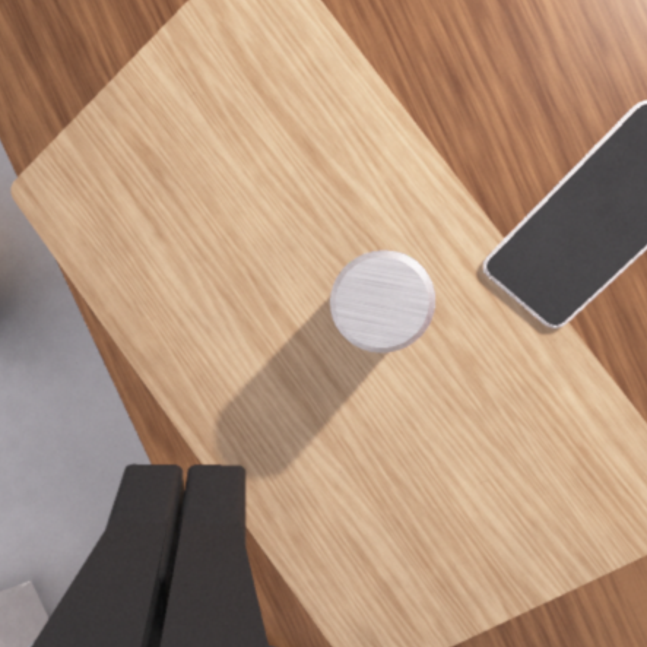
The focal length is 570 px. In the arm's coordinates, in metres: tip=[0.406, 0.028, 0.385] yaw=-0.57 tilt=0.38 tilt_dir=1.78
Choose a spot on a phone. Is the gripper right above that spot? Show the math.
Phone: at (602, 213)
Where the gripper would land: (354, 319)
Error right in the picture ≈ 0.168 m
Error up in the picture ≈ 0.072 m
Picture right, in the arm's axes = (cos(yaw), sin(yaw)) = (cos(-0.57), sin(-0.57)) = (0.842, -0.540)
Picture up, in the arm's axes = (-sin(yaw), cos(yaw)) = (0.540, 0.842)
Move = error right · picture right + error up · picture up = 0.168 · (0.842, -0.540) + 0.072 · (0.540, 0.842) = (0.180, -0.030) m
New position = tip + move = (0.406, 0.028) + (0.180, -0.030) = (0.586, -0.002) m
Length of the move = √(0.180² + (-0.030)²) = 0.182 m
Lined up (within 0.02 m)? 0.182 ≥ 0.02, so no
